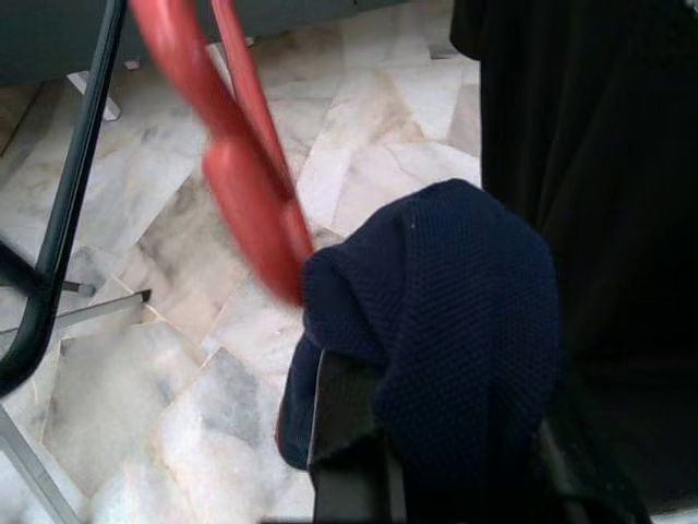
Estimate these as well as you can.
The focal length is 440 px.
Which is the far one, the spot at pixel (368, 171) or the dark navy knitted garment at (459, 329)? Tell me briefly.
Answer:
Probably the spot at pixel (368, 171).
How far away does the spot at pixel (56, 393) sit from the point where this was shot (cm)? Tell me briefly.
Answer:
Somewhere near 88.7 centimeters.
What's the distance to the spot at pixel (254, 404) from the camera position (cm)? Tell me briefly.
Answer:
Estimated at 78.4 centimeters.
